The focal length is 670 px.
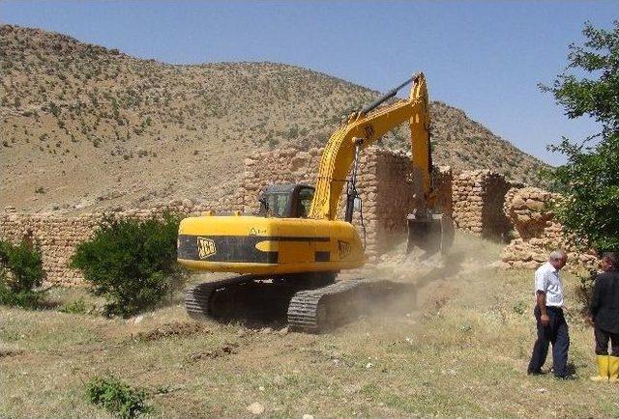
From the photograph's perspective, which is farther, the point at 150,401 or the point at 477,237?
the point at 477,237

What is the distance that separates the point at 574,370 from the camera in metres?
8.46

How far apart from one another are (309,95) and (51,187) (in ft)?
74.2

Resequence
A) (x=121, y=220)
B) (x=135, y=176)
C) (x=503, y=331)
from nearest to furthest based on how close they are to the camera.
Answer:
(x=503, y=331)
(x=121, y=220)
(x=135, y=176)

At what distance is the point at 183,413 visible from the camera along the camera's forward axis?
6488mm

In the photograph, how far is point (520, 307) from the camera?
1166 cm

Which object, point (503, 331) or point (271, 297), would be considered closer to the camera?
point (503, 331)

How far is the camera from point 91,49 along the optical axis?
72812mm

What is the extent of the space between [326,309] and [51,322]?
561 cm

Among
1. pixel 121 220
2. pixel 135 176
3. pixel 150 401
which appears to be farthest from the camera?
pixel 135 176

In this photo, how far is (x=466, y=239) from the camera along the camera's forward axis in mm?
18156

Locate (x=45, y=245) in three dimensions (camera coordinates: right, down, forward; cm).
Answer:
(-838, 115, 2127)

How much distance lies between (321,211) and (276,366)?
12.4 feet

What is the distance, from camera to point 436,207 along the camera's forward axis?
1880cm

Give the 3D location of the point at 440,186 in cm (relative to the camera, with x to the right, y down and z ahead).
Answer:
(379, -66, 1934)

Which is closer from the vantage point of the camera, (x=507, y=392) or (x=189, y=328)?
(x=507, y=392)

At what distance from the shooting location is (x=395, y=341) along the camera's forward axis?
9.71 meters

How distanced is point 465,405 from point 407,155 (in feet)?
39.6

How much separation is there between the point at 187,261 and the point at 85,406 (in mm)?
4386

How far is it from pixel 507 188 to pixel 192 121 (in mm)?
34298

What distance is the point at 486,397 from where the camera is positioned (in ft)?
23.1

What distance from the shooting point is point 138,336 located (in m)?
10.6

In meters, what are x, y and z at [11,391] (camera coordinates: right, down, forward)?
(-3.27, 2.00, 7.33)
